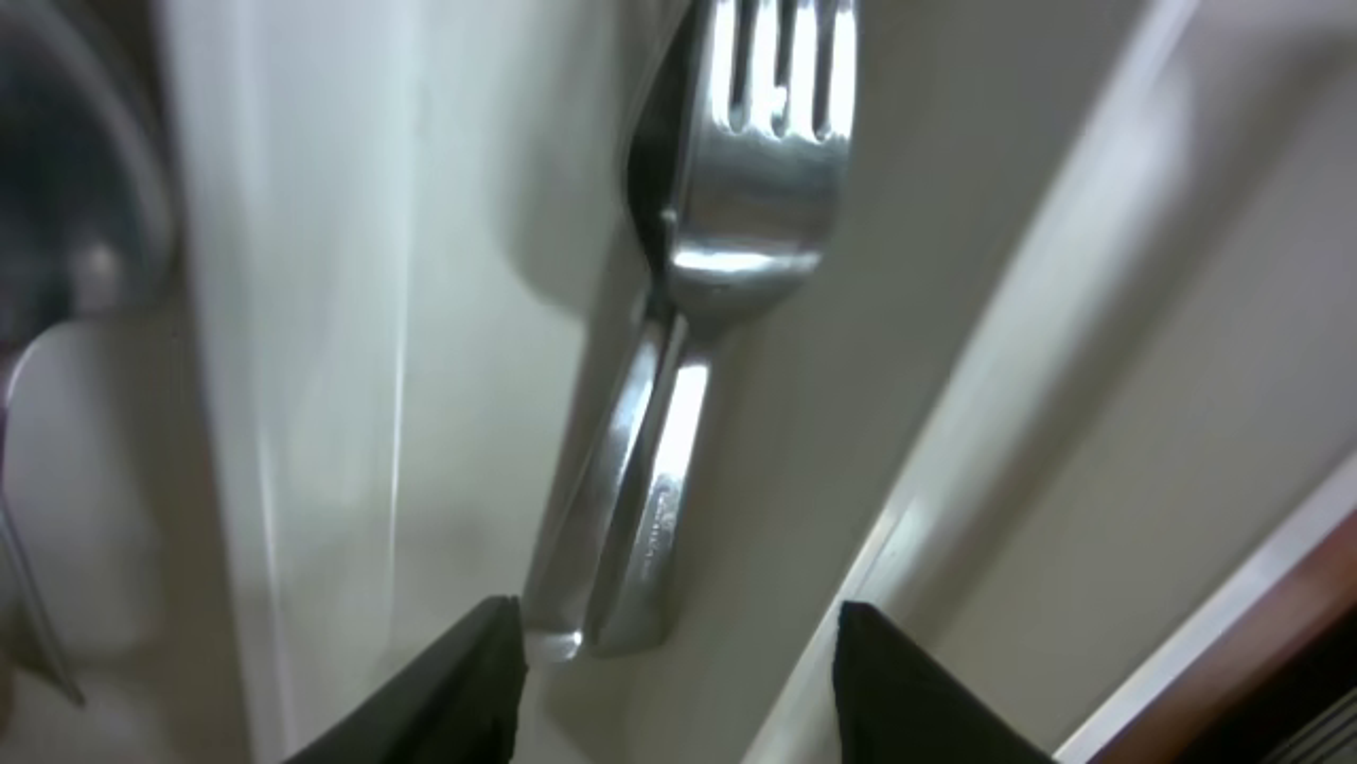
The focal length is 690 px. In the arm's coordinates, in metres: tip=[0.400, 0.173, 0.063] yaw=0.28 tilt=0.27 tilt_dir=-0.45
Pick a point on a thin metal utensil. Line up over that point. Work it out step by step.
Thin metal utensil: pixel (558, 593)
Where the gripper would land: (609, 359)
Error right in the picture ~ -0.018 m
Error up in the picture ~ -0.070 m
Picture right, in the arm's axes = (cos(yaw), sin(yaw)) = (cos(0.28), sin(0.28)) = (0.961, 0.276)
Picture up, in the arm's axes = (-sin(yaw), cos(yaw)) = (-0.276, 0.961)
Move = error right * picture right + error up * picture up = -0.018 * (0.961, 0.276) + (-0.070) * (-0.276, 0.961) = (0.002, -0.072) m
New position = tip + move = (0.400, 0.173) + (0.002, -0.072) = (0.402, 0.101) m
Distance to move = sqrt(0.002**2 + (-0.072)**2) = 0.072 m
Lined up to begin with (within 0.02 m)? 0.072 >= 0.02, so no
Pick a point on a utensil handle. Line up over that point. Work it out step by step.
Utensil handle: pixel (628, 627)
Where the gripper would land: (609, 359)
Error right in the picture ~ 0.000 m
Error up in the picture ~ -0.085 m
Picture right, in the arm's axes = (cos(yaw), sin(yaw)) = (cos(0.28), sin(0.28)) = (0.961, 0.276)
Picture up, in the arm's axes = (-sin(yaw), cos(yaw)) = (-0.276, 0.961)
Move = error right * picture right + error up * picture up = 0.000 * (0.961, 0.276) + (-0.085) * (-0.276, 0.961) = (0.023, -0.082) m
New position = tip + move = (0.400, 0.173) + (0.023, -0.082) = (0.423, 0.091) m
Distance to move = sqrt(0.023**2 + (-0.082)**2) = 0.085 m
Lined up to begin with (within 0.02 m)? 0.085 >= 0.02, so no
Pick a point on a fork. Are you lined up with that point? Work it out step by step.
Fork: pixel (774, 77)
Where the gripper would land: (609, 359)
Error right in the picture ~ 0.030 m
Error up in the picture ~ 0.058 m
Picture right, in the arm's axes = (cos(yaw), sin(yaw)) = (cos(0.28), sin(0.28)) = (0.961, 0.276)
Picture up, in the arm's axes = (-sin(yaw), cos(yaw)) = (-0.276, 0.961)
Move = error right * picture right + error up * picture up = 0.030 * (0.961, 0.276) + 0.058 * (-0.276, 0.961) = (0.013, 0.064) m
New position = tip + move = (0.400, 0.173) + (0.013, 0.064) = (0.413, 0.237) m
Distance to move = sqrt(0.013**2 + 0.064**2) = 0.065 m
Lined up (within 0.02 m)? 0.065 >= 0.02, so no
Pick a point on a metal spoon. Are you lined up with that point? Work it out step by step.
Metal spoon: pixel (87, 215)
Where the gripper would land: (609, 359)
Error right in the picture ~ -0.084 m
Error up in the picture ~ 0.042 m
Picture right, in the arm's axes = (cos(yaw), sin(yaw)) = (cos(0.28), sin(0.28)) = (0.961, 0.276)
Picture up, in the arm's axes = (-sin(yaw), cos(yaw)) = (-0.276, 0.961)
Move = error right * picture right + error up * picture up = -0.084 * (0.961, 0.276) + 0.042 * (-0.276, 0.961) = (-0.092, 0.017) m
New position = tip + move = (0.400, 0.173) + (-0.092, 0.017) = (0.308, 0.190) m
Distance to move = sqrt((-0.092)**2 + 0.017**2) = 0.094 m
Lined up (within 0.02 m)? 0.094 >= 0.02, so no
